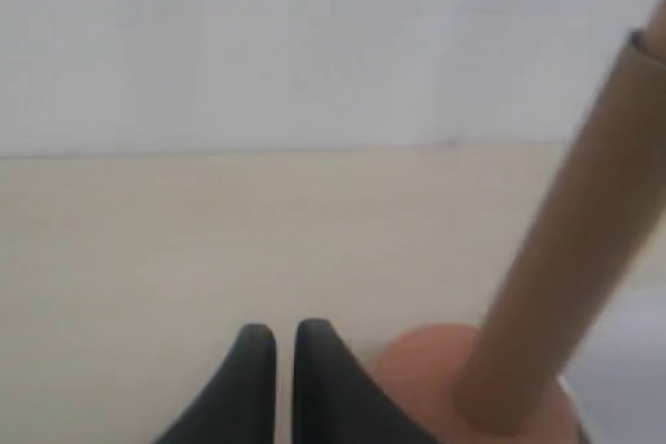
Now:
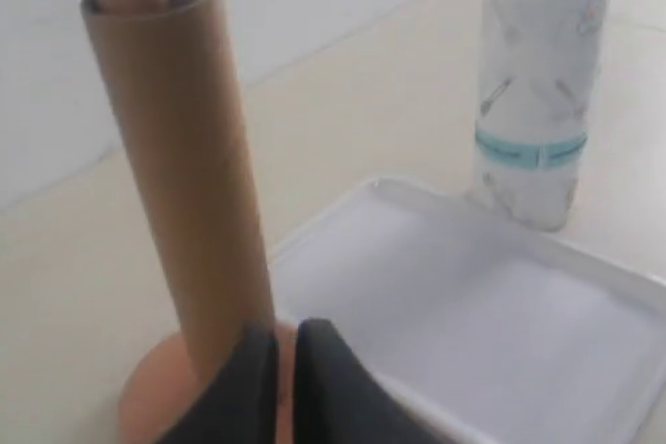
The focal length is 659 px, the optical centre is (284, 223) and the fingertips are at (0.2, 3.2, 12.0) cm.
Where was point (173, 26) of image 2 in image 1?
out of view
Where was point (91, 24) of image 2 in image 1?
[624, 56]
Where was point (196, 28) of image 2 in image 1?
out of view
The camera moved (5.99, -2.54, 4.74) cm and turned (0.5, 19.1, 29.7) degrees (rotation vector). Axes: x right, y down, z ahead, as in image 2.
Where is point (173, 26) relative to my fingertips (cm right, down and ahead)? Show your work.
In image 1: out of view, so can't triangulate
Estimated depth ≈ 22.1 cm
Right of the camera = (x - centre x) × depth / focal length = (173 - 284) × 22.1 / 659 = -3.7 cm
Down from the camera = (y - centre y) × depth / focal length = (26 - 223) × 22.1 / 659 = -6.6 cm
From the fingertips = (right, down, depth) - fingertips = (-3.7, -6.6, 22.1) - (0.2, 3.2, 12.0) = (-3.9, -9.8, 10.1) cm
Between the fingers? no
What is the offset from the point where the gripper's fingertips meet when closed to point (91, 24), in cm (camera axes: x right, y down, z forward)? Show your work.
In image 1: (624, 56)
Lens distortion: small
Corrected for the turn = (624, 56) rotated by (-0.5, -19.1, -29.7) degrees = (276, -6)
Disparity in x = 276 - 91 = 185 px
Pixels from centre = 276 - 284 = -8 px
Depth = (focal length × move right - pixels from centre × move ahead) / disparity = (659 × 5.99 - (-8) × 4.74) / 185 = (3947.41 - (-37.92)) / 185 = 3985.33 / 185 = 21.5 cm
Right of the camera = (x - centre x) × depth / focal length = (91 - 284) × 21.5 / 659 = -6.3 cm
Down from the camera = (y - centre y) × depth / focal length = (24 - 223) × 21.5 / 659 = -6.5 cm
From the fingertips = (right, down, depth) - fingertips = (-6.3, -6.5, 21.5) - (0.2, 3.2, 12.0) = (-6.5, -9.7, 9.5) cm
Between the fingers? no
